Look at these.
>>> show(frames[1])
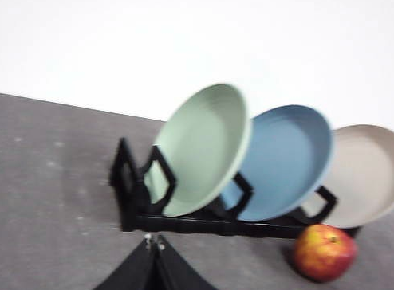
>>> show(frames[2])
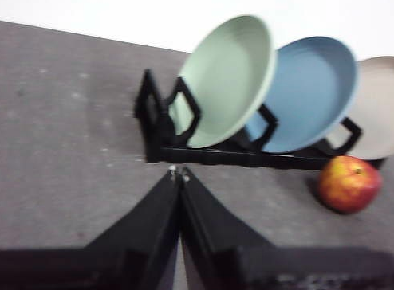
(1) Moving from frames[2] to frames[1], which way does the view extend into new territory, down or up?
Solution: Up.
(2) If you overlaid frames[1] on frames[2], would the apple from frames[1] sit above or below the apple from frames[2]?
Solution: Below.
